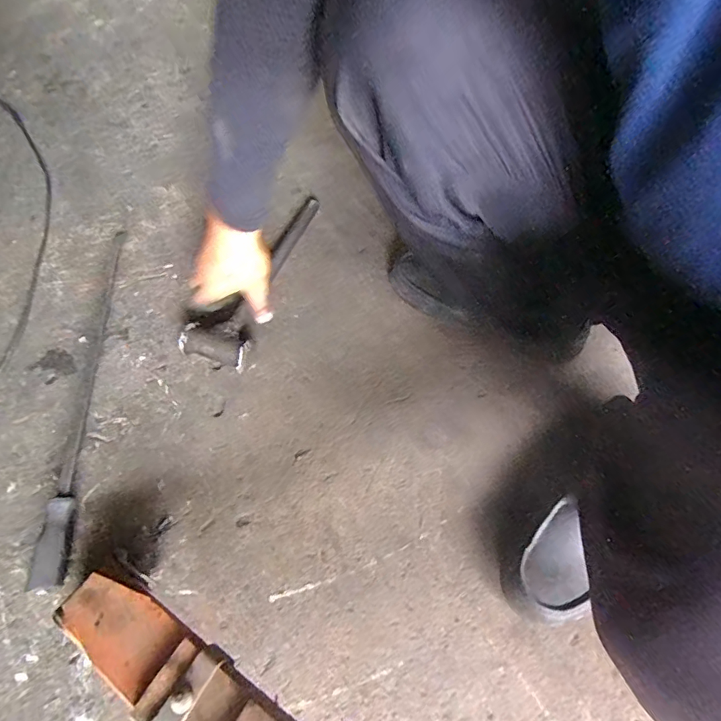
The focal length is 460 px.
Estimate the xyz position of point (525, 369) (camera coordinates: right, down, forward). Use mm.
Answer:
(236, 13, 654)

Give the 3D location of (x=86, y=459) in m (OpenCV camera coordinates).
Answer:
(-0.336, 0.121, 0.564)

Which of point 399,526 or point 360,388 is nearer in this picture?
point 399,526

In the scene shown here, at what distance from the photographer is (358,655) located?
470mm

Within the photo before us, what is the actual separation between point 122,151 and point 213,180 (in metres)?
0.192

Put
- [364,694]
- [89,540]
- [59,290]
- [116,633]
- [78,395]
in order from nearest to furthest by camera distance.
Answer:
[116,633] < [364,694] < [89,540] < [78,395] < [59,290]

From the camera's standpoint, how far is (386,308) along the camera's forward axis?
715mm

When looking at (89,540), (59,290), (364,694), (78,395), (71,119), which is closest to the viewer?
(364,694)

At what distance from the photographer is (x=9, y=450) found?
0.565m

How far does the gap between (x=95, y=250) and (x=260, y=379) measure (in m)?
0.369

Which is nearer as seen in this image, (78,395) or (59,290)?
(78,395)

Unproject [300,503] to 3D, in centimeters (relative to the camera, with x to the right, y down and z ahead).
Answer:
(-7.2, 17.2, 55.1)

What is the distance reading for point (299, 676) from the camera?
45.7cm

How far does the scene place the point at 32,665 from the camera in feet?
1.484

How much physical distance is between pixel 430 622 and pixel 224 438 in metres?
0.323

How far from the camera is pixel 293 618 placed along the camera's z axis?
48.5 centimetres

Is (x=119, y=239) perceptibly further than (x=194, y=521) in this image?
Yes

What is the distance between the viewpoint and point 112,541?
511 millimetres

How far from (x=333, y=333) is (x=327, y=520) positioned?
0.898 ft

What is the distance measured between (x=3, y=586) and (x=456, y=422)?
54.9 cm

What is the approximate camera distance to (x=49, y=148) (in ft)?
2.870

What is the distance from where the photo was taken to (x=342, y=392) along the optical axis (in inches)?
24.99

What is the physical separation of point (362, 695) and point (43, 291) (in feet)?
2.265
